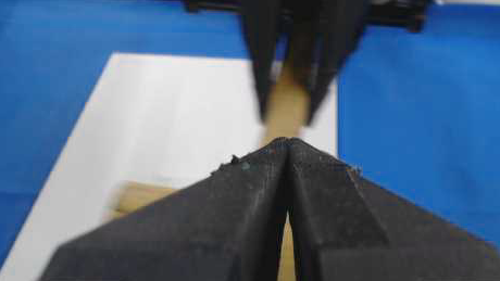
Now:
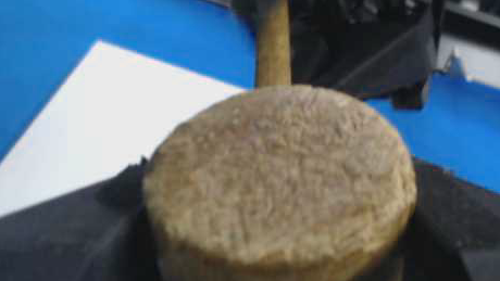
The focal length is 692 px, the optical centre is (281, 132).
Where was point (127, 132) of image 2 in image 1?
[154, 115]
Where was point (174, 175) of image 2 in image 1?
moved
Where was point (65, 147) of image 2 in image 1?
[106, 137]
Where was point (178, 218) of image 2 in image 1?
moved
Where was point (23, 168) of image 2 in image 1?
[77, 160]
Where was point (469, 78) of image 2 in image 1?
[440, 2]
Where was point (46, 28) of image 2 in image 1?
[68, 55]
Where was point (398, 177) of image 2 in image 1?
moved
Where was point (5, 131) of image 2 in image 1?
[56, 138]
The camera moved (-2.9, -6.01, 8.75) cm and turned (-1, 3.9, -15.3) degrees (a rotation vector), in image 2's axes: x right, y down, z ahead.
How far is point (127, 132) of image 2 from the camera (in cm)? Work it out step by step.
In image 1: (154, 115)
Lens distortion: small
Corrected for the turn = (154, 115) rotated by (1, -3.9, 15.3) degrees = (116, 63)
Disparity in y = 63 − 132 = -69 px
Pixels from centre = 63 − 132 = -69 px
Depth = (focal length × move down − pixels from centre × move ahead) ÷ disparity = (692 × (-6.01) − (-69) × 8.75) ÷ (-69) = (-4158.92 − (-603.75)) ÷ (-69) = -3555.17 ÷ (-69) = 51.5 cm
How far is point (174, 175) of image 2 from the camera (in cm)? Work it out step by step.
In image 1: it moved, so can't triangulate
Depth ≈ 11.0 cm
